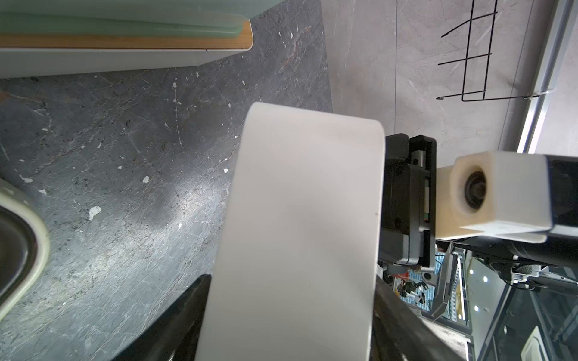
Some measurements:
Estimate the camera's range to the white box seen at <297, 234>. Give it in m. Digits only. 0.072
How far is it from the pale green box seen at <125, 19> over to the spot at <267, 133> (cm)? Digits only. 12.9
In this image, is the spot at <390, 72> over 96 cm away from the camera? No
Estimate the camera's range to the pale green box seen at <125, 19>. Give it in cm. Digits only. 12.7
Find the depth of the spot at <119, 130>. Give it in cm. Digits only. 20.9
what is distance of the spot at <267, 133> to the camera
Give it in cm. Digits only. 8.1
